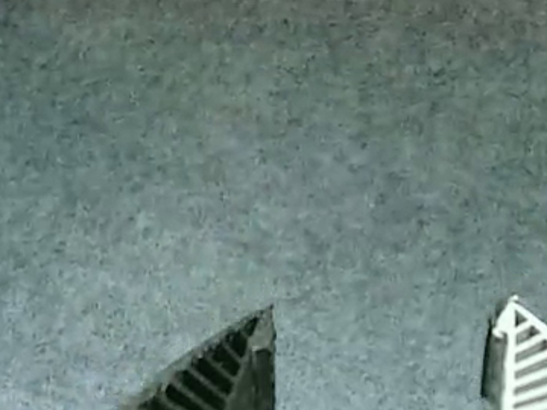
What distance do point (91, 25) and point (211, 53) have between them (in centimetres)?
6.3

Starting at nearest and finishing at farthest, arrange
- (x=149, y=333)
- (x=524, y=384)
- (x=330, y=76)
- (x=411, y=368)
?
(x=524, y=384) → (x=411, y=368) → (x=149, y=333) → (x=330, y=76)

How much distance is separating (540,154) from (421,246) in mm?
67

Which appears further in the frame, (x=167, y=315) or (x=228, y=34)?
(x=228, y=34)

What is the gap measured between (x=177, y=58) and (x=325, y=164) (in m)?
0.09

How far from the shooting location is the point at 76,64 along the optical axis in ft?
1.12

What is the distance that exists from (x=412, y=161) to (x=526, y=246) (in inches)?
2.40

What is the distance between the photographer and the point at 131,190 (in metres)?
0.32

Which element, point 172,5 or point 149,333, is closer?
point 149,333

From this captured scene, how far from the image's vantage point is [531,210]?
28.9 centimetres

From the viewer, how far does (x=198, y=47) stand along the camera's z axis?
335 mm

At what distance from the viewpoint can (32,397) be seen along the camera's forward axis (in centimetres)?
29.7

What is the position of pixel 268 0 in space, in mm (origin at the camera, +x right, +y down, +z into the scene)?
(-2, -99, 336)

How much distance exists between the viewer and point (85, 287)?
1.009 feet

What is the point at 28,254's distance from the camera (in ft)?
1.04

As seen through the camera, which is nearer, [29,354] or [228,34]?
[29,354]

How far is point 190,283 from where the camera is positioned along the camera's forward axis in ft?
0.99

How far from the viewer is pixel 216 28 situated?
0.34m

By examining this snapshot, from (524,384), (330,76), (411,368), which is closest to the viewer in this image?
(524,384)

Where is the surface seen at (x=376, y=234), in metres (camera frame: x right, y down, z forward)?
(0.045, 0.013, 0.296)

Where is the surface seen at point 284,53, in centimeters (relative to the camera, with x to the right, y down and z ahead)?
(0.6, -7.1, 32.7)

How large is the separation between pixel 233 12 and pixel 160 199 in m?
0.10

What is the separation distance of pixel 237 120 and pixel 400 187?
3.21 inches
